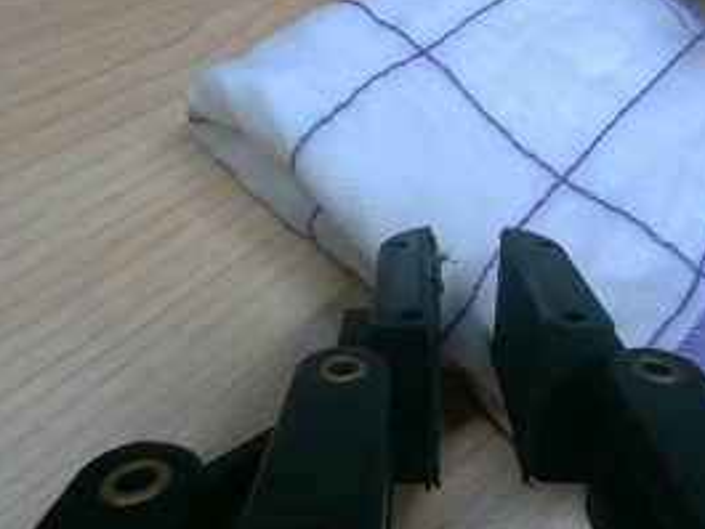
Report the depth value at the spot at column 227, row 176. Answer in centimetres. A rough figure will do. 14 centimetres
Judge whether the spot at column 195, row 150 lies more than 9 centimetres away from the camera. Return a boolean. True
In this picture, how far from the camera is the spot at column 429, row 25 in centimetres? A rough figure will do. 14 centimetres
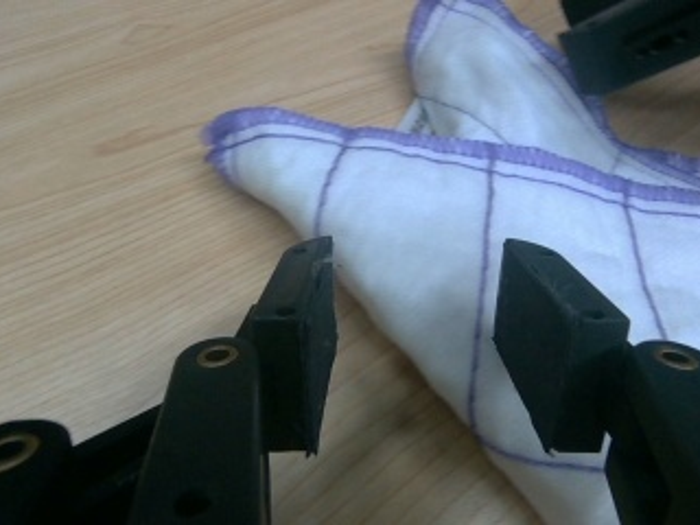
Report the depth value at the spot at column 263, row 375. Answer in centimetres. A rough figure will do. 7 centimetres
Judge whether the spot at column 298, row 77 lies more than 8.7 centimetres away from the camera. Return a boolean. True
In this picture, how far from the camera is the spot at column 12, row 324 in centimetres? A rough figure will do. 14 centimetres
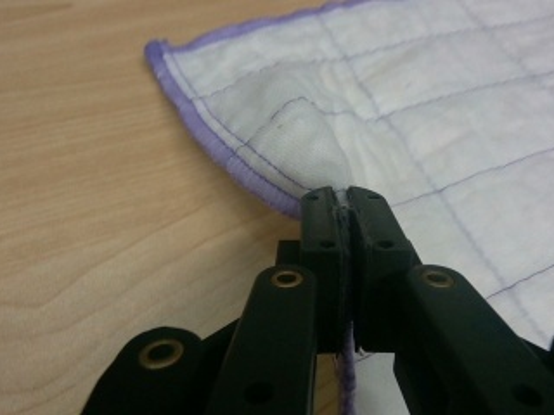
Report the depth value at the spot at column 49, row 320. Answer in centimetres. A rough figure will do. 12 centimetres
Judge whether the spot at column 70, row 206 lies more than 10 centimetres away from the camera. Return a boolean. True
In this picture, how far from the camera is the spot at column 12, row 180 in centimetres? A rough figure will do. 15 centimetres
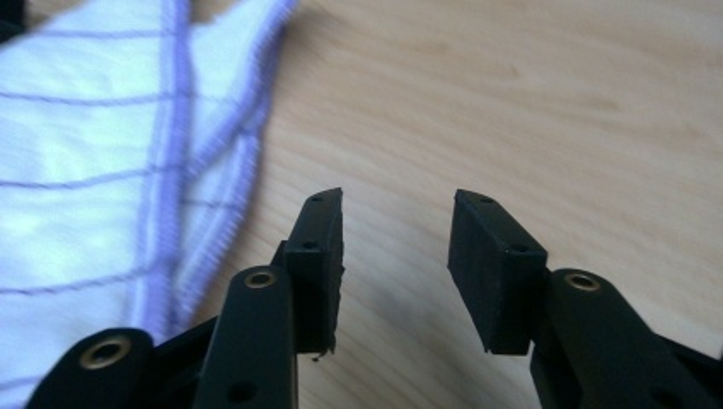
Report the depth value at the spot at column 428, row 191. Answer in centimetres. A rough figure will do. 16 centimetres
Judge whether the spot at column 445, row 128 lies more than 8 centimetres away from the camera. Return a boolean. True
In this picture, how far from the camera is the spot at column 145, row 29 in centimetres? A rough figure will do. 19 centimetres
